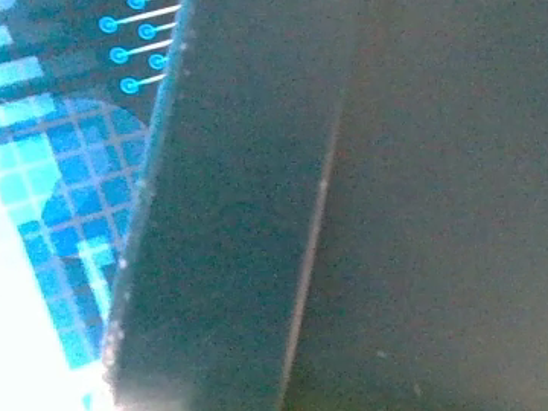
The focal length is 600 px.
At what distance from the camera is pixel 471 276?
0.204 feet

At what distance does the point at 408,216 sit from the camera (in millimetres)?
63

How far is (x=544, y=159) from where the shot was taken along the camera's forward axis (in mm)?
63

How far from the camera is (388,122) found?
63 millimetres

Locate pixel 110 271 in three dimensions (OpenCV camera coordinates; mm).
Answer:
(-184, 77, 703)

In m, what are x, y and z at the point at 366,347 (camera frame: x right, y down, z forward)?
(0.010, 0.015, 0.062)

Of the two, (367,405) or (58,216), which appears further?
(58,216)

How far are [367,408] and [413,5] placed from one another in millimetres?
44

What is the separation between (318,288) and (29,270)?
27.21 inches

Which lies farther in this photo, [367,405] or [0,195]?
[0,195]

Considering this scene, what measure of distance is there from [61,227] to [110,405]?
67.5cm

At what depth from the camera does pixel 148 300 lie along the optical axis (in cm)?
6.1

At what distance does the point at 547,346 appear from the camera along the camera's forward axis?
0.203ft

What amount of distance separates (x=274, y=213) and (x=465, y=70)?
0.026m

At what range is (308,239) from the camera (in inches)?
2.42

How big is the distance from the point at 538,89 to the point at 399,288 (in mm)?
27

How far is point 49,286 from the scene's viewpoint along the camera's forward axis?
2.278 feet

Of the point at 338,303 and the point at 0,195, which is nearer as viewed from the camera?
the point at 338,303

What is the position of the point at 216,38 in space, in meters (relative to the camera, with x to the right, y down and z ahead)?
(-0.006, -0.017, 0.062)

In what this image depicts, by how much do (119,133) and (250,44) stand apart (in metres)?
0.679

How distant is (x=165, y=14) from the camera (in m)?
0.732
